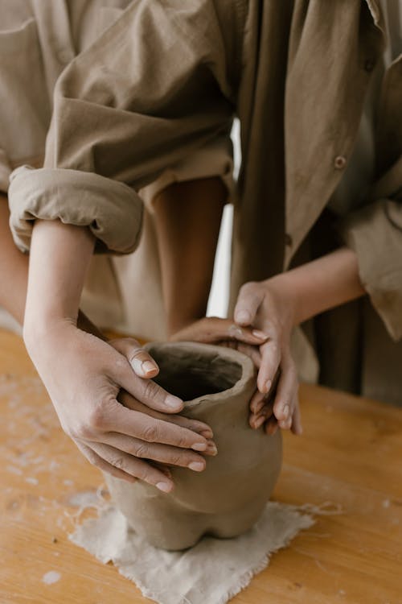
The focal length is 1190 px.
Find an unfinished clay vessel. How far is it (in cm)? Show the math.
Position in the image: (223, 473)
Edge pixels: (191, 545), (223, 349)
Apparent span = √((223 - 191)² + (545 - 349)²) = 199 px
Physical span ≈ 18.6 cm
Distance from the camera = focal length × physical span / apparent span = 1190 × 18.6 / 199 = 111.2 cm
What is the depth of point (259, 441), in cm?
110.6
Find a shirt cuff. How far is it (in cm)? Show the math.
Position in the image: (75, 206)
Edge pixels: (8, 192), (141, 221)
Apparent span = √((141 - 8)² + (221 - 192)²) = 136 px
Physical span ≈ 13.1 cm
Distance from the camera = focal length × physical span / apparent span = 1190 × 13.1 / 136 = 114.6 cm
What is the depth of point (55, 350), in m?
1.062
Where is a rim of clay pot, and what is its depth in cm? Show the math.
Position in the image: (223, 353)
Edge pixels: (149, 342), (256, 376)
Apparent span = √((256 - 149)² + (376 - 342)²) = 112 px
Physical span ≈ 10.5 cm
Distance from the camera = focal length × physical span / apparent span = 1190 × 10.5 / 112 = 111.6 cm
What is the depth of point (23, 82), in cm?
130.8
